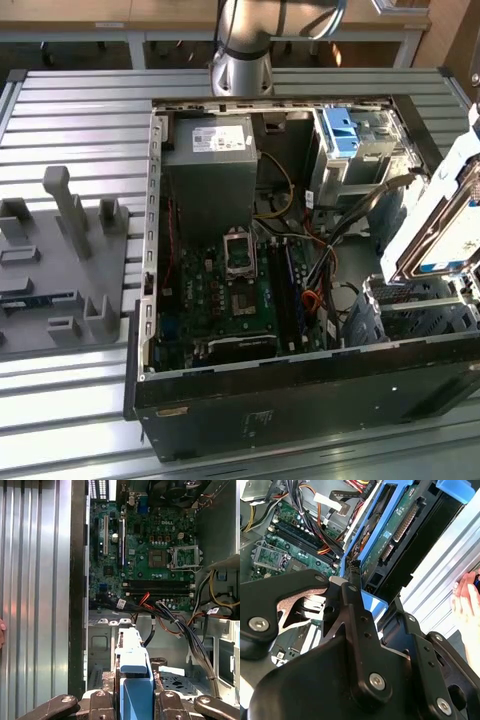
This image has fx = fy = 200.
The camera's distance to the blue-framed disk at (396,525) comes out to 0.124 m.
In camera coordinates, the spot at (256,503) has a depth of 0.311 m.
The spot at (352,622) and the blue-framed disk at (396,525) are 0.073 m apart.
The camera depth at the spot at (352,622) is 0.086 m.
The spot at (403,501) sits 0.125 m from the camera.
The spot at (418,616) appears at a camera distance of 0.532 m.
